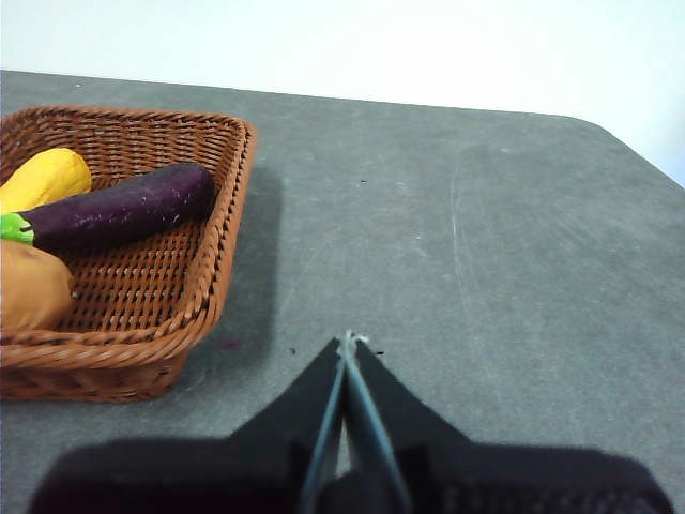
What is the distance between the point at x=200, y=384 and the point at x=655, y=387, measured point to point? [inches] 10.7 in
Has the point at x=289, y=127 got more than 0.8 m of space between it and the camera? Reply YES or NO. NO
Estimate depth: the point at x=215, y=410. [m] 0.252 m
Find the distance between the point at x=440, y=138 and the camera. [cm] 62.8 cm
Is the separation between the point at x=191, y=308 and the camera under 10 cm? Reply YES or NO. NO
